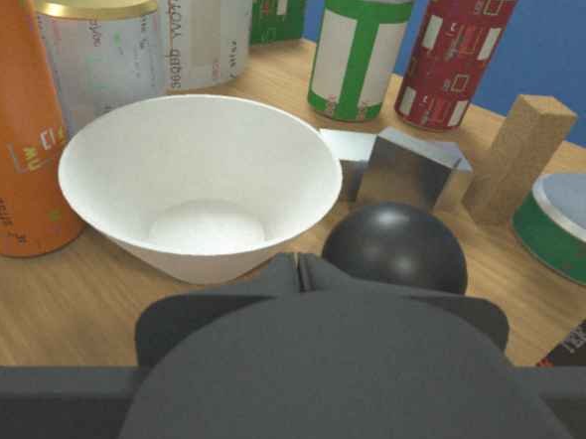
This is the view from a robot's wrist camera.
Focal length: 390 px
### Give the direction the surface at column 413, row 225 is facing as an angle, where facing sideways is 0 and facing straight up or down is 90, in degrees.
82

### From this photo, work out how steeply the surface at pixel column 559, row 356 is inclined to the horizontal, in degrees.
90

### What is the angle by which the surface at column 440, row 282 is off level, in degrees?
50

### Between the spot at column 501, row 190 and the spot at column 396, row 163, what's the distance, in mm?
84

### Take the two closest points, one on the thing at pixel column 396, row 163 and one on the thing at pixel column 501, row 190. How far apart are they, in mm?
50

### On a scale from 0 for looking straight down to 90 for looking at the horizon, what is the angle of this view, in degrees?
49

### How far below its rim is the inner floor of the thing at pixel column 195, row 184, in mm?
56

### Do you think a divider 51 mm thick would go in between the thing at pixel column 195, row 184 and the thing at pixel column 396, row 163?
no

